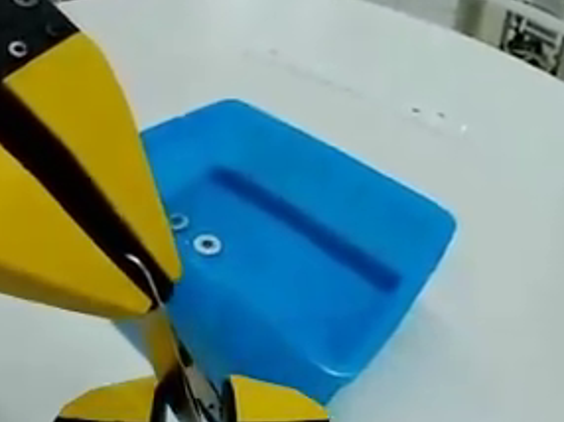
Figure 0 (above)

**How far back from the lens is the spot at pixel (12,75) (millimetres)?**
54

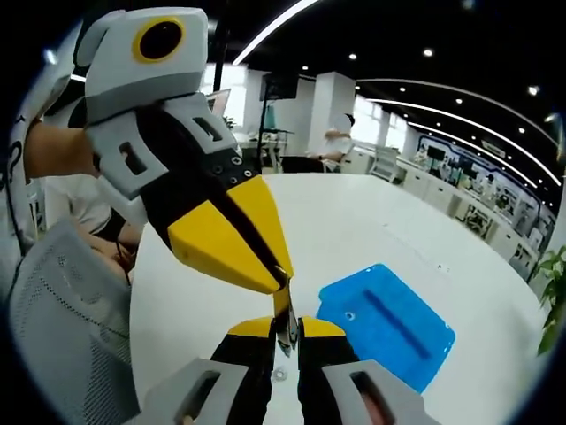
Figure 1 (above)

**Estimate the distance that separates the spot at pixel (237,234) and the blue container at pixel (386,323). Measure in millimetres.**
250

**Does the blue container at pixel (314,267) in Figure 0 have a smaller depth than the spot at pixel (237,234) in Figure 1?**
nope

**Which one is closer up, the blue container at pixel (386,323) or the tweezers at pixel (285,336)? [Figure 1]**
tweezers

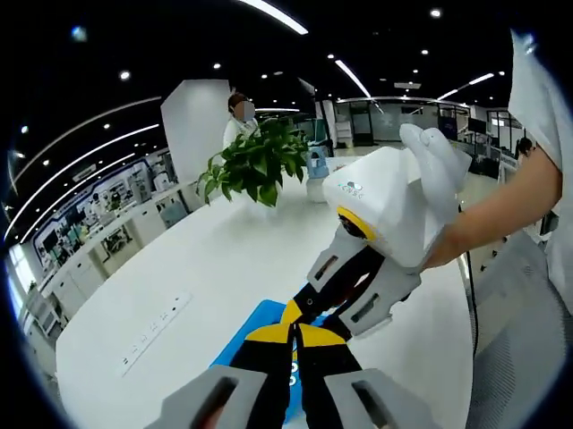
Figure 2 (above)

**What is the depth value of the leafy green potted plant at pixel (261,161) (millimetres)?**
495

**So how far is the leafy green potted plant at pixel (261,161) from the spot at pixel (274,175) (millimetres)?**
77

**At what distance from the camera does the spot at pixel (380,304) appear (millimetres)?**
118

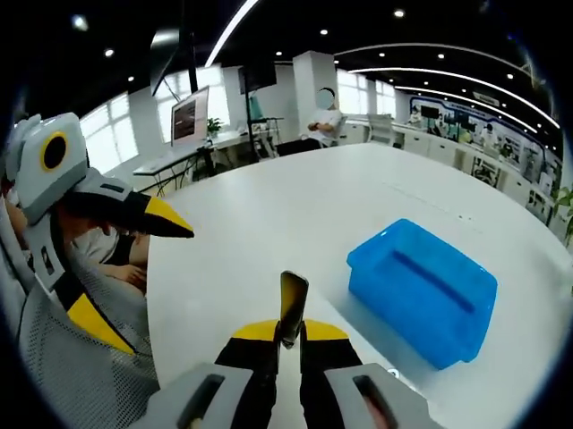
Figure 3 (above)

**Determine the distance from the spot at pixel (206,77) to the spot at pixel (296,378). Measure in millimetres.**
4542

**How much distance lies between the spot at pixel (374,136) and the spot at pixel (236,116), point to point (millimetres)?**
2819

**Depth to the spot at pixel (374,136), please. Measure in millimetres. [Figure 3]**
2336

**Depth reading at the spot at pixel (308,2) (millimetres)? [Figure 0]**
789

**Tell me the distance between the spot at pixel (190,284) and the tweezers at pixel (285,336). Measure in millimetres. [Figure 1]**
203

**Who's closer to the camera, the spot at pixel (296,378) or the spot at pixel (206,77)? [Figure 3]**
spot at pixel (296,378)

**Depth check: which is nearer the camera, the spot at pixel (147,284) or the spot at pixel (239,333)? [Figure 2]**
spot at pixel (239,333)

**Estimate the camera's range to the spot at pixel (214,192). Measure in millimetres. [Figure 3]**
494

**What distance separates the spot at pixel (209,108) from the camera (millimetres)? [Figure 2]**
2284

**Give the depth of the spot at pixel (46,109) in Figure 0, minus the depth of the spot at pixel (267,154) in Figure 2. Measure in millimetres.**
-462

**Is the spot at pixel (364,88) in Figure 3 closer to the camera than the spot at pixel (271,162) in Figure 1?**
nope

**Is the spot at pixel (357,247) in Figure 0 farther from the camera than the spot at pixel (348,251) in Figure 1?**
nope

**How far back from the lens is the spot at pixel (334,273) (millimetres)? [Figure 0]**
238

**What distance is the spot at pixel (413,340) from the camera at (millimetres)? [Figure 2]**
211

